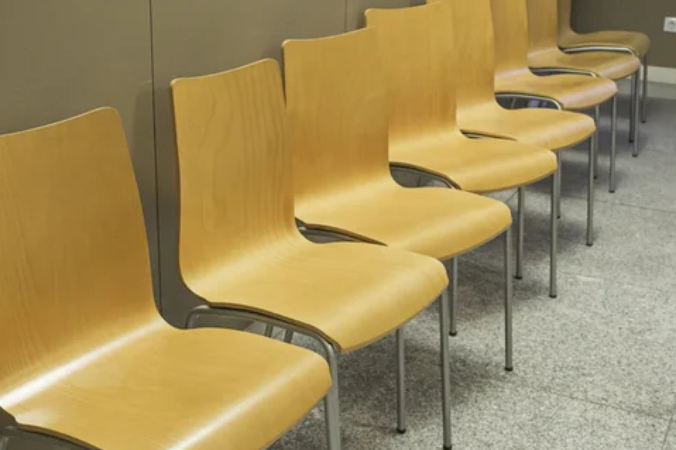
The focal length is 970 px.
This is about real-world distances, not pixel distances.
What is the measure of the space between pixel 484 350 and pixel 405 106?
0.79 m

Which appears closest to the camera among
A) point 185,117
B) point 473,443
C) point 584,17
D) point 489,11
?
point 185,117

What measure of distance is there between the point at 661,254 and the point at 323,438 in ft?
5.68

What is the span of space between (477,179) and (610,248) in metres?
1.04

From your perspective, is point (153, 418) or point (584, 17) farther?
point (584, 17)

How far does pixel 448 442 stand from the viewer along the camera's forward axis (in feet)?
7.86

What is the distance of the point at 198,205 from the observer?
208cm

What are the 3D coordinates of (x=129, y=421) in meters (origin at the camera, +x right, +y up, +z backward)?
(-0.34, -0.32, -1.58)

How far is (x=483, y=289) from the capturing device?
3.27 meters

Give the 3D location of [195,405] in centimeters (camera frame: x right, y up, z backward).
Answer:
(-24, -30, -161)

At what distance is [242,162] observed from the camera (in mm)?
2196

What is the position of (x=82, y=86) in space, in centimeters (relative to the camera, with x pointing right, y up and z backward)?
(-51, 28, -194)

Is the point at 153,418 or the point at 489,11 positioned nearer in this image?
the point at 153,418

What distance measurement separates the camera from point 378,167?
108 inches

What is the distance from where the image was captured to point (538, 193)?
13.6ft

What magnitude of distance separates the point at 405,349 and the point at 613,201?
164 centimetres

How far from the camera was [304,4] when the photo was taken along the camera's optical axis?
2744mm

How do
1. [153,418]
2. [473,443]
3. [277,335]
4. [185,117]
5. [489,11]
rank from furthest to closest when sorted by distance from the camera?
[489,11] > [277,335] > [473,443] > [185,117] > [153,418]

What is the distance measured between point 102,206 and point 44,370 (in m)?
0.33

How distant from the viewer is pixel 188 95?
2.06m

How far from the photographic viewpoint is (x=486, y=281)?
3.33 meters

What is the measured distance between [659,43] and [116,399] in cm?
509

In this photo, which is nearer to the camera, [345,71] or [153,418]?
[153,418]
